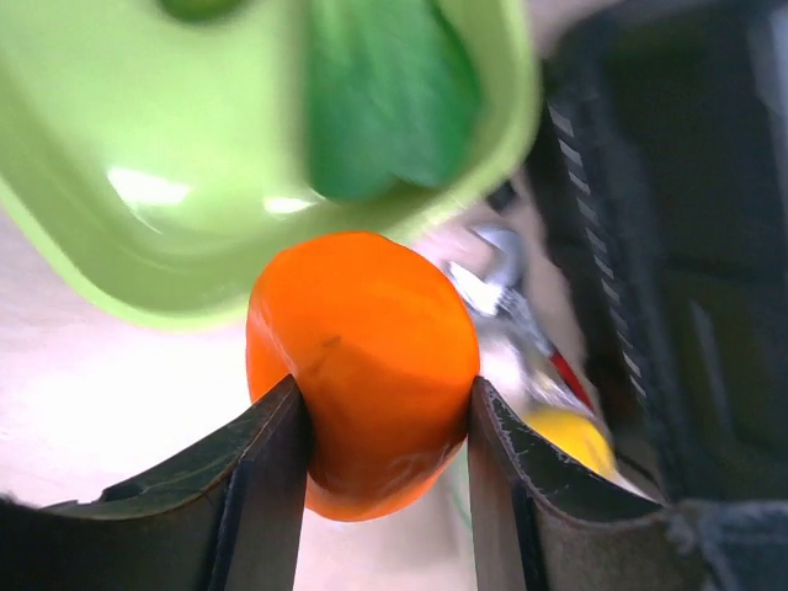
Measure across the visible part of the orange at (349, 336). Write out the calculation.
Physical size ≈ 7.1 cm
Edges: (302, 244), (428, 489)
Apparent size = √((428 - 302)² + (489 - 244)²) = 276 px
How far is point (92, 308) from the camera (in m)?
0.321
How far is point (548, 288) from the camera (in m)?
0.442
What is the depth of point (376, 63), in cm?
28.9
